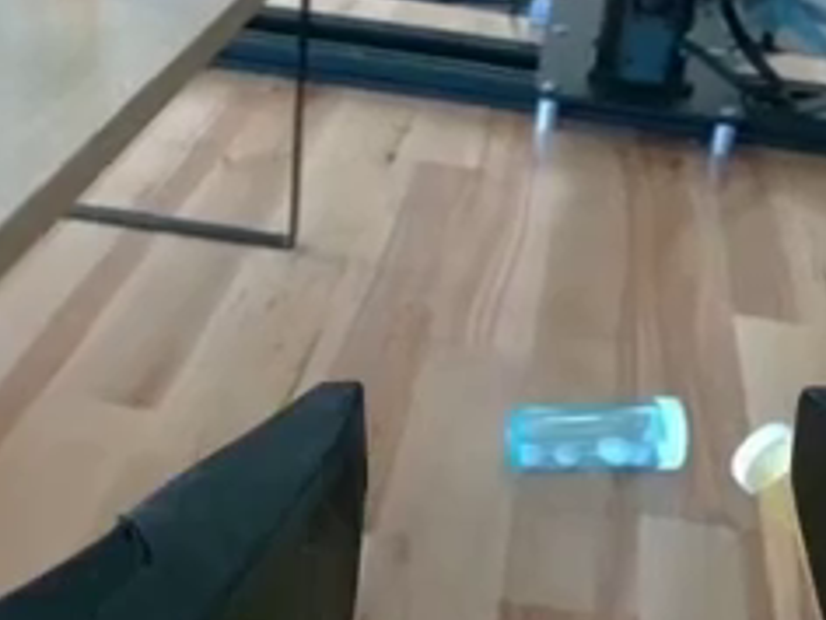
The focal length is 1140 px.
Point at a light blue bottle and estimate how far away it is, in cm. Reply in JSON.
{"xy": [593, 436], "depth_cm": 41.4}
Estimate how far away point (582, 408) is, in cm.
42.1
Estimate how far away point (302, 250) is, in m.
0.529
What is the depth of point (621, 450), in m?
0.415
